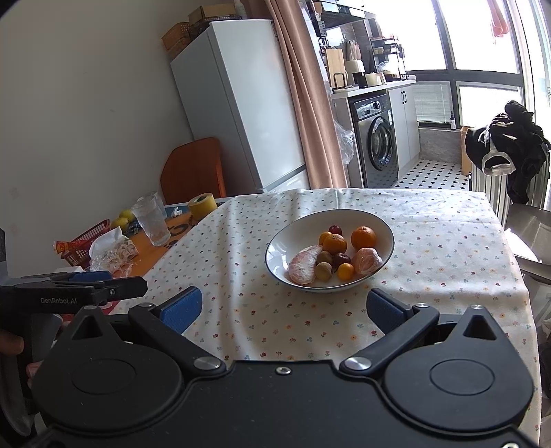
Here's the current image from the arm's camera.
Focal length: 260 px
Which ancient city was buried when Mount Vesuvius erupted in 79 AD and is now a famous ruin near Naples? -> Pompeii
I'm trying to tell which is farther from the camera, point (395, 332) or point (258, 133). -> point (258, 133)
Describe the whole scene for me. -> A table covered with a light patterned cloth stands in a home kitchen, with a white bowl of round fruit and other food on it. Black gripper parts fill the lower part of the view. Behind the table are a tall white fridge, a pinkish curtain, a dark front-loading washing machine and bright windows.
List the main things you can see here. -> There is a table with a patterned cloth, a white bowl of fruit and other food, a black gripper, a white fridge, a curtain, a washing machine, a chair and a radiator with dark clothing on it.
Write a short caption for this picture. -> Gripper facing a bowl on a kitchen table
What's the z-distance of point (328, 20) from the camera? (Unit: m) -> 1.59
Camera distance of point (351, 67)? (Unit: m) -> 1.86
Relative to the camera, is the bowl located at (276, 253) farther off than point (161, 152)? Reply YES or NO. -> NO.
